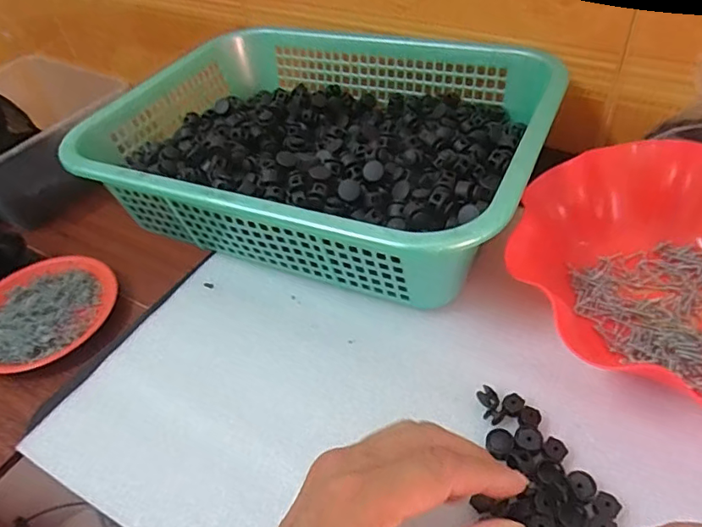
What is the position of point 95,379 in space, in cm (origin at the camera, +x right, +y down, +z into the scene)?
(-18.9, 8.6, 40.1)

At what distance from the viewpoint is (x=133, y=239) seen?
93.4 centimetres

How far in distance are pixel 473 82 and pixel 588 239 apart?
0.683 feet

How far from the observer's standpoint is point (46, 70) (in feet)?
3.755

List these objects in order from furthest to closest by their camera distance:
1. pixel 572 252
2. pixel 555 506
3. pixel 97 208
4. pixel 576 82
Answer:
pixel 97 208 → pixel 576 82 → pixel 572 252 → pixel 555 506

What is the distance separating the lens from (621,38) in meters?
0.460

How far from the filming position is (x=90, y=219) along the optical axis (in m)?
0.920

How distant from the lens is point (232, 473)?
0.347 m

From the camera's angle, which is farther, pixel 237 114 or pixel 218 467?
pixel 237 114

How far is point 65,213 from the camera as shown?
35.63 inches

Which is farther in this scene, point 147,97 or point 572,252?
point 147,97

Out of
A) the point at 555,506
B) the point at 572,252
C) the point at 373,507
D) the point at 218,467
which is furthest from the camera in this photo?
the point at 572,252

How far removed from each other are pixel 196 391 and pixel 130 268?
0.620 metres

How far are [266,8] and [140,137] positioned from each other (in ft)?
0.804

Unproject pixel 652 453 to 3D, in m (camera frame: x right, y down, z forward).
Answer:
(0.186, 0.117, 0.322)

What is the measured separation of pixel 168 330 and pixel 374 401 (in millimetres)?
175

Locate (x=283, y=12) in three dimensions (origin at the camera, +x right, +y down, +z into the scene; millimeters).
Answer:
(-82, -305, 651)

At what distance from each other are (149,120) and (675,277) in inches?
19.57

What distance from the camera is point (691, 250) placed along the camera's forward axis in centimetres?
40.6

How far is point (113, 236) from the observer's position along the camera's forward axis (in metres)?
0.932

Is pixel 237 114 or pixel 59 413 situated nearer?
pixel 59 413

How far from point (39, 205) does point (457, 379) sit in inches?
31.21

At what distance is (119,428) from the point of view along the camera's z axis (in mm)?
370
